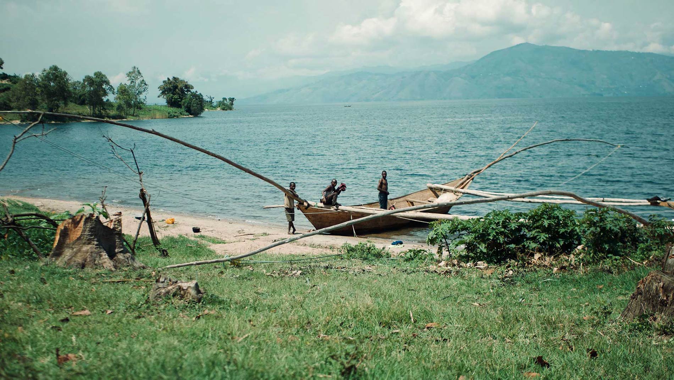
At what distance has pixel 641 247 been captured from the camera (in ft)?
28.7

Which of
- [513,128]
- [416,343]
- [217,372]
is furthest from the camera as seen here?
[513,128]

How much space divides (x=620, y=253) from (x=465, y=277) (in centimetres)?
326

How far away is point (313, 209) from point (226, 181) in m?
18.1

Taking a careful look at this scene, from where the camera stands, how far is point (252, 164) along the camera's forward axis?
43.5 m

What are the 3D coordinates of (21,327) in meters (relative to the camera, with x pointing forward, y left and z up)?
(4.01, 2.87, -1.25)

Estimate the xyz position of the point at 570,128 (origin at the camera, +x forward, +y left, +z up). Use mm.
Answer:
(71312, -37796, 9943)

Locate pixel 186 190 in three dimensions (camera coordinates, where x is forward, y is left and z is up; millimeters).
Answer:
(29188, 9934, -12)

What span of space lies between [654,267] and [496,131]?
65657 millimetres

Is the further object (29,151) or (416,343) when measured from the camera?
(29,151)

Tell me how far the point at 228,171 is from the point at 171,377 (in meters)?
35.9

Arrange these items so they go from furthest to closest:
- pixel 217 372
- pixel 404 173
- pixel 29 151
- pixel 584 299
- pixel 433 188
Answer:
pixel 29 151 → pixel 404 173 → pixel 433 188 → pixel 584 299 → pixel 217 372

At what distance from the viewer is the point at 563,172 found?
113ft

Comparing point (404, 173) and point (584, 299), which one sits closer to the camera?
point (584, 299)

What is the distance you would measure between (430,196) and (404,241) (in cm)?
438

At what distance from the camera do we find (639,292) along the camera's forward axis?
5789 mm

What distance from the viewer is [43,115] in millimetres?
5949

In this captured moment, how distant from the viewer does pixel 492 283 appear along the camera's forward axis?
8.09 m

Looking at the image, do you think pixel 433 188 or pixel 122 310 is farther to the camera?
pixel 433 188

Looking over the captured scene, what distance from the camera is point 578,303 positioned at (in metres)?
6.70

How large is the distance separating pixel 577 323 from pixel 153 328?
17.0 feet

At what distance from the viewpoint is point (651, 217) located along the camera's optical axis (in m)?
9.36

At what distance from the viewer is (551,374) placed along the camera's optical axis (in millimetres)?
4344
